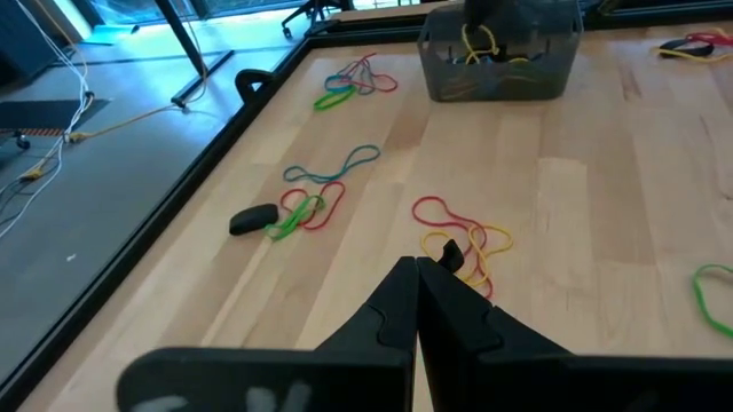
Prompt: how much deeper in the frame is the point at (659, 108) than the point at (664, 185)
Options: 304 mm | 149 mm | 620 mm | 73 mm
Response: 73 mm

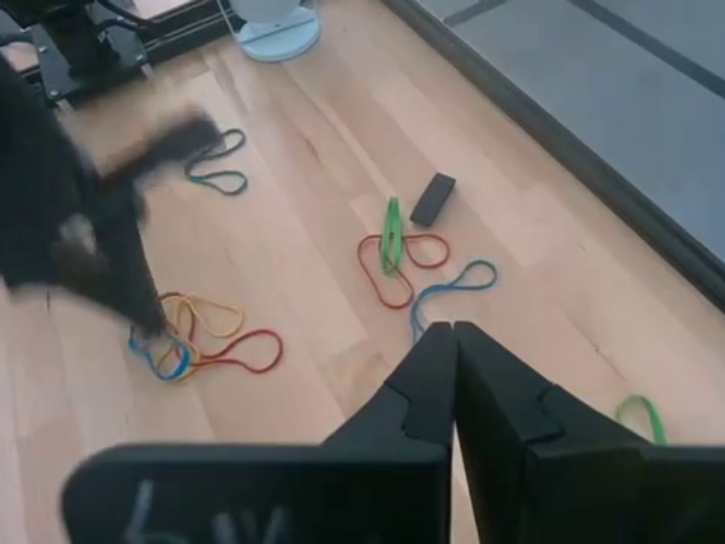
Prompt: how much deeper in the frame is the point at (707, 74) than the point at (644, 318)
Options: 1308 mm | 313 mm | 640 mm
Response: 1308 mm

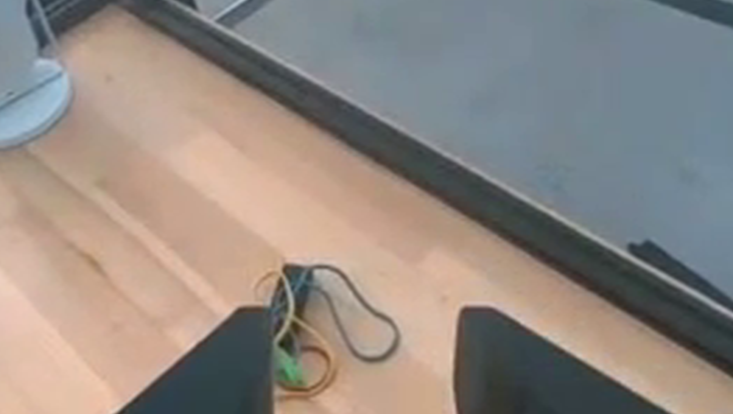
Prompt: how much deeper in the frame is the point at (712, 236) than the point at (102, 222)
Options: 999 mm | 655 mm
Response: 999 mm

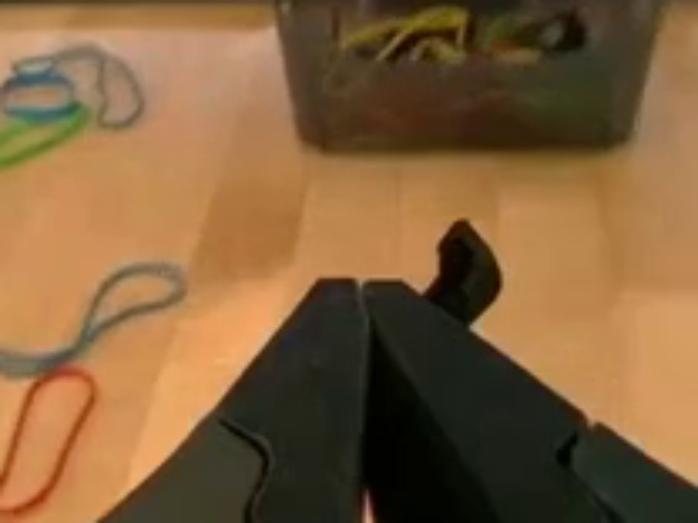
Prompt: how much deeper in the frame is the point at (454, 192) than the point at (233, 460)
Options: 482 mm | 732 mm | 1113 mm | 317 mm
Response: 482 mm

